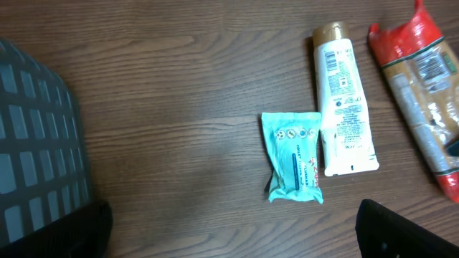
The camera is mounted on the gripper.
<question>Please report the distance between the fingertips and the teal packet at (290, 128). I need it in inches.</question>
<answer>9.7</answer>
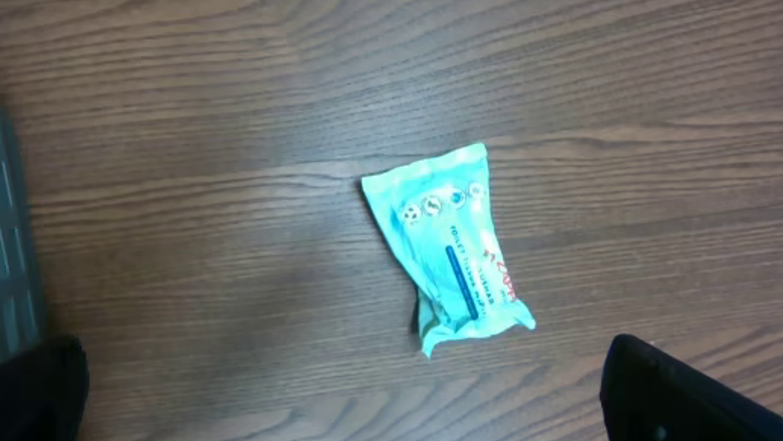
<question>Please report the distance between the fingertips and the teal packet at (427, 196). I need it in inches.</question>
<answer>9.5</answer>
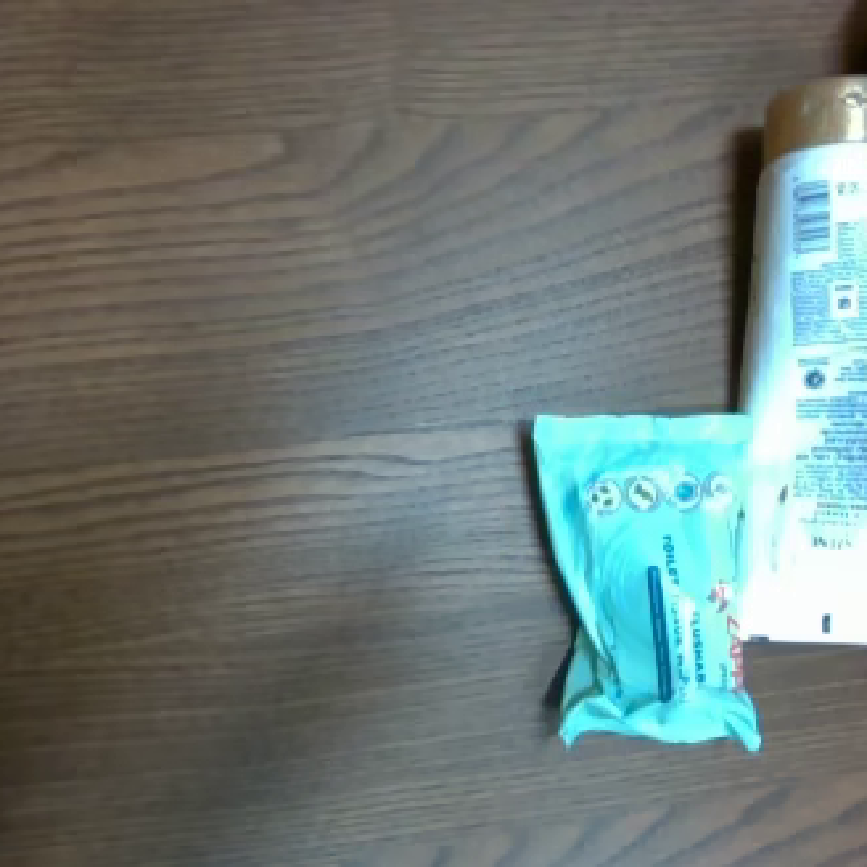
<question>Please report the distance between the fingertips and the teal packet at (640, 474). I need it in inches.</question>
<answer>9.7</answer>
